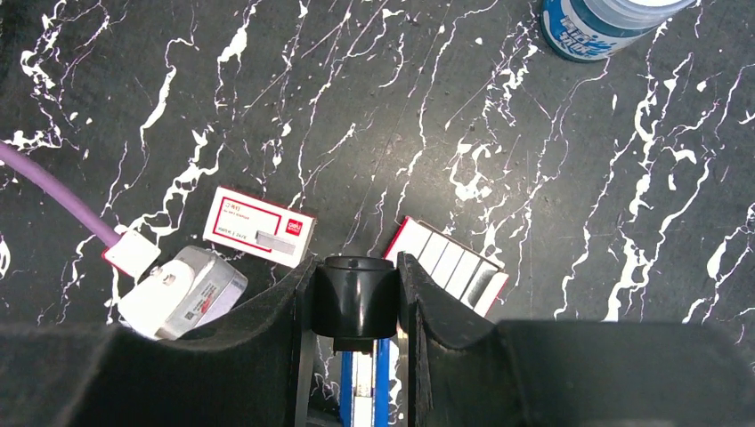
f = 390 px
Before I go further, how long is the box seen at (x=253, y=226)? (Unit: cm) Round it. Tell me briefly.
Around 7 centimetres, longest side.
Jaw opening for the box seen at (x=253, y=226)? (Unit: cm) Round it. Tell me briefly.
4 centimetres or so.
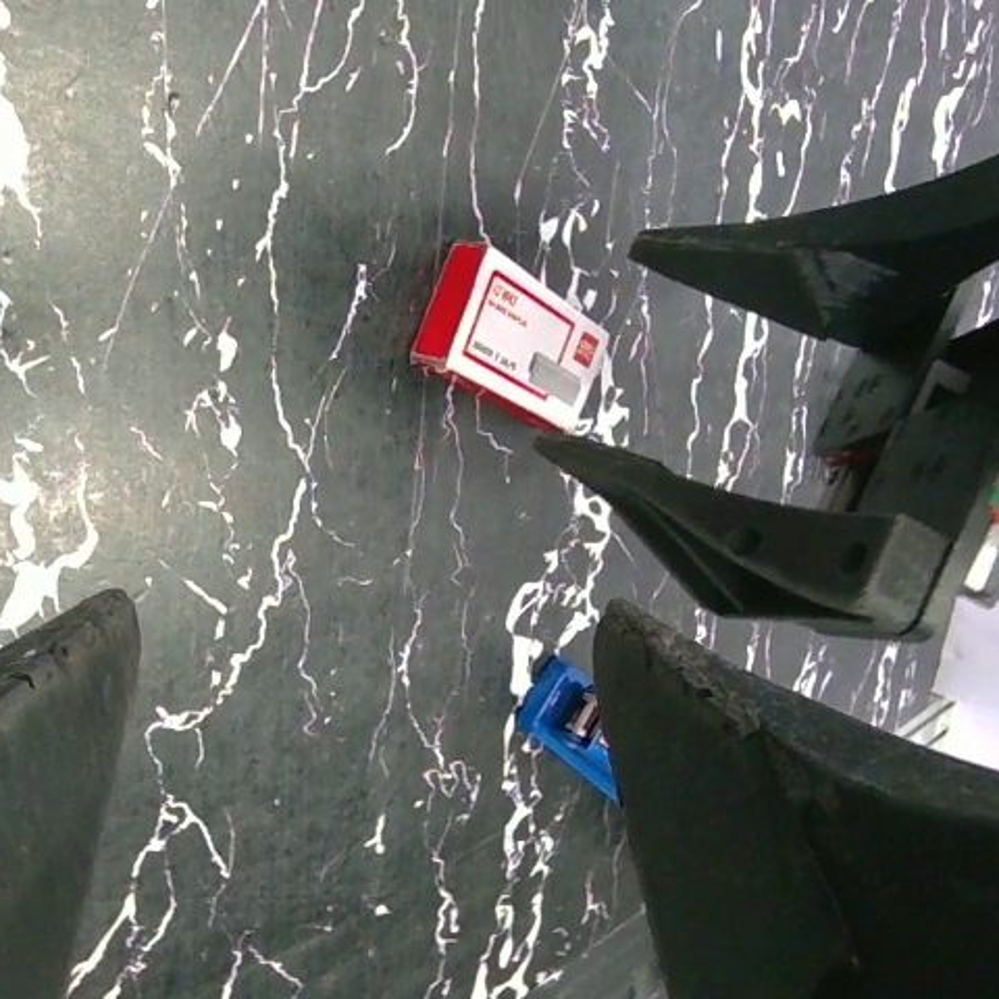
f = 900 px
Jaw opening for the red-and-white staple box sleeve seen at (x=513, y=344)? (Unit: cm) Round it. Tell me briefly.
4 centimetres or so.
